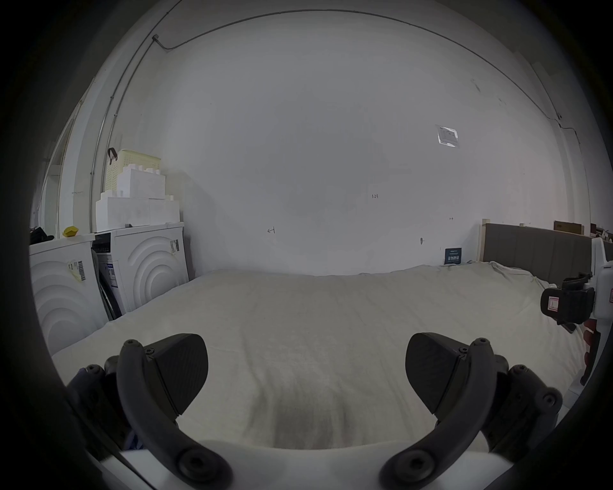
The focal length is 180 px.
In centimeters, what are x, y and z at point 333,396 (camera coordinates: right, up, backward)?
(4.8, -27.8, -25.5)

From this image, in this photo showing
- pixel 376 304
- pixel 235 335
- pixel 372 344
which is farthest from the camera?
pixel 376 304

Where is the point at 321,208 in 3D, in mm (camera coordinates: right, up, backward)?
(83, 224, -1061)

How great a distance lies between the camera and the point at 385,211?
3.421ft

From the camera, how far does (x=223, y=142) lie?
1.025 m

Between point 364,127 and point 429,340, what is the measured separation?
4.100 ft

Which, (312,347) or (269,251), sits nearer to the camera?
(312,347)

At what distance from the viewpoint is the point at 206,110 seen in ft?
3.238

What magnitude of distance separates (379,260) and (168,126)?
198.0 cm

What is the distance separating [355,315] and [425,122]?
1373 millimetres

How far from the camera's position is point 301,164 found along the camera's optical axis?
102.7 cm

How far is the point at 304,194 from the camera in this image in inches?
41.49

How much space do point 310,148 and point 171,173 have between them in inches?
42.17

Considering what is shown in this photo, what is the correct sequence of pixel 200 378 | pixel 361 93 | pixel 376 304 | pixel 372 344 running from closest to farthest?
1. pixel 200 378
2. pixel 372 344
3. pixel 376 304
4. pixel 361 93

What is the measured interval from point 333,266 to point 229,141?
1.084 m

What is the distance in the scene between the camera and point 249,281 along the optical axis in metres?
0.903

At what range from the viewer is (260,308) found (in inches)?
23.91

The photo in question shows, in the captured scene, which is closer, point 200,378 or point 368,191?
point 200,378

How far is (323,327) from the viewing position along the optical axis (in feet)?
1.621

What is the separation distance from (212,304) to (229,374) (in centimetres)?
37.5

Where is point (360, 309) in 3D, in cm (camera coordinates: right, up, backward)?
(18.7, -22.2, -59.0)

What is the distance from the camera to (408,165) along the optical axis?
988 millimetres

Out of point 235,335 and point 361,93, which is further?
point 361,93
